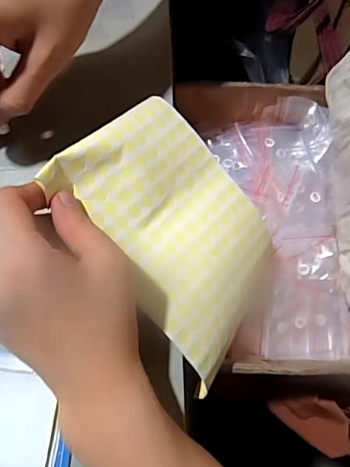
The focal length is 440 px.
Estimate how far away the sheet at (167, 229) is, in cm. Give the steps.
Edge pixels: (55, 155), (220, 367)
Physical size ≈ 19.4 cm
Apparent size = √((220 - 55)² + (367 - 155)²) = 269 px
Depth = focal length · physical size / apparent size = 440 · 19.4 / 269 = 31.7 cm
